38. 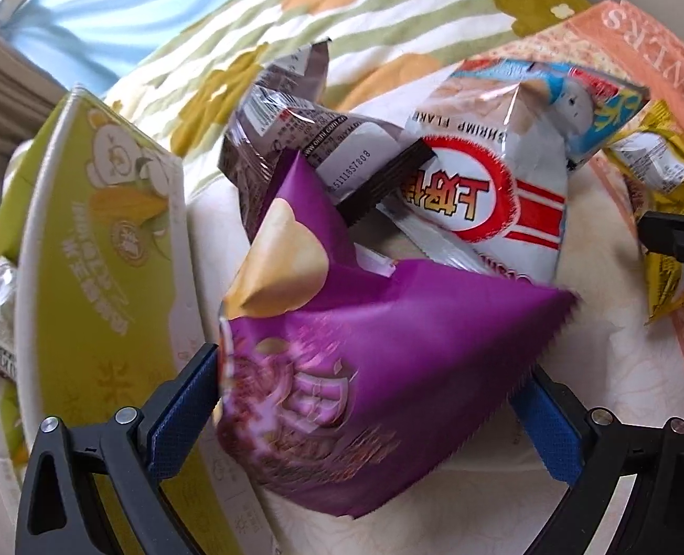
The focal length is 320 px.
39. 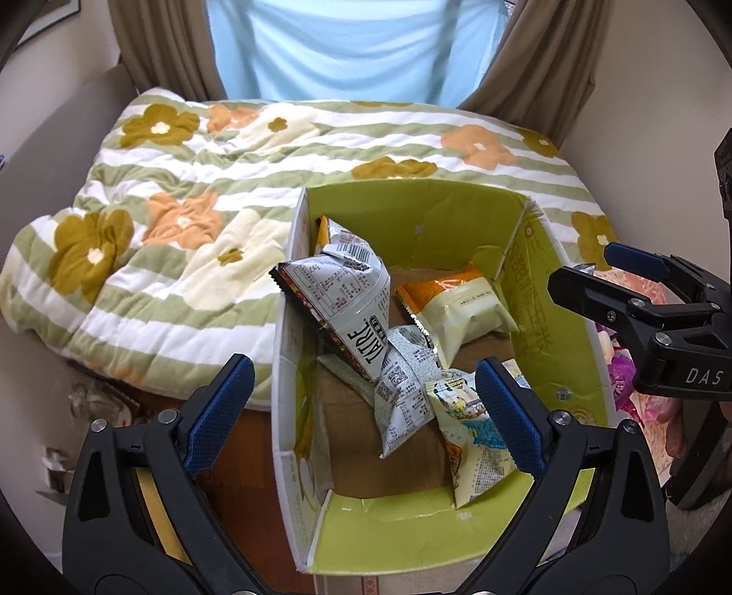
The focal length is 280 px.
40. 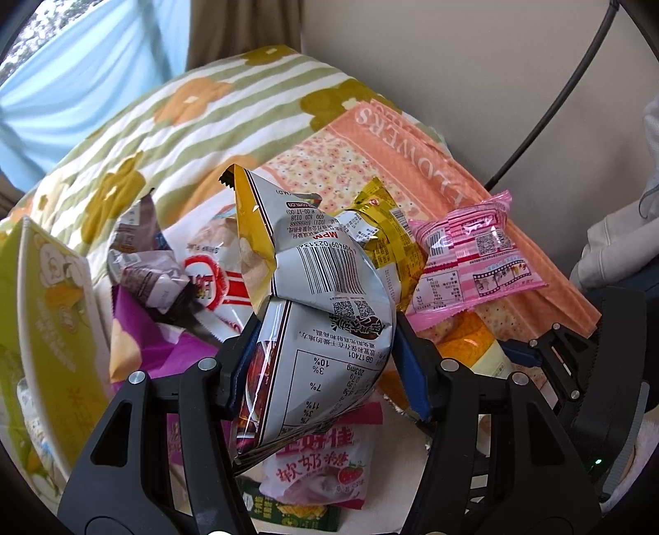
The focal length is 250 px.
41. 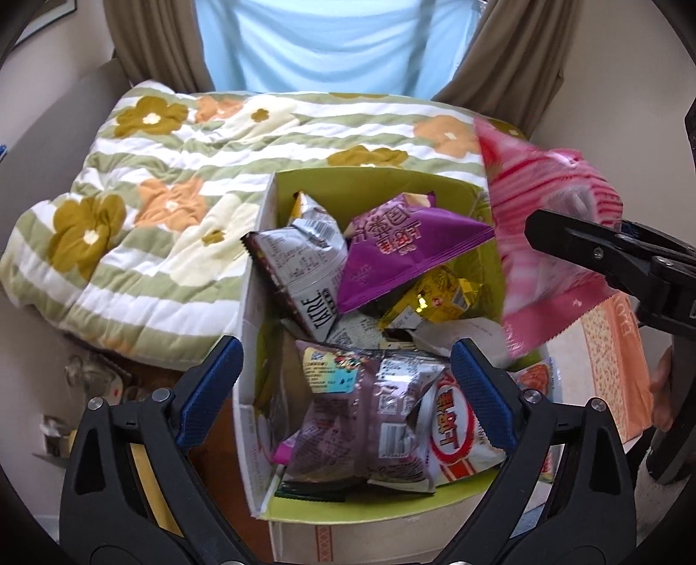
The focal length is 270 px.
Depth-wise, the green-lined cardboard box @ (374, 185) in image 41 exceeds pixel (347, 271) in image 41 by 0.068m.
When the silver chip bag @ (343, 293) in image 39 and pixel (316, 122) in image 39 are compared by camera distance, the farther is pixel (316, 122) in image 39.
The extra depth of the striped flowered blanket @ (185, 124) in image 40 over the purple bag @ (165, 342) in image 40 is 0.443m.
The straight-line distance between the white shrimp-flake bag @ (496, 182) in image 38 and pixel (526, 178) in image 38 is 0.010m.
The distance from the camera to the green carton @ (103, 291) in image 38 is 0.117m.
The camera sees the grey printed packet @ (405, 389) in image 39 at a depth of 0.196m.
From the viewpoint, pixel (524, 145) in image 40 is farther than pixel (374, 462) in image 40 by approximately 0.207m.
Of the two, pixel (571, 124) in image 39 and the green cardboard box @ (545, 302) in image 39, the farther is pixel (571, 124) in image 39.
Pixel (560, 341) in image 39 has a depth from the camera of 0.211m.
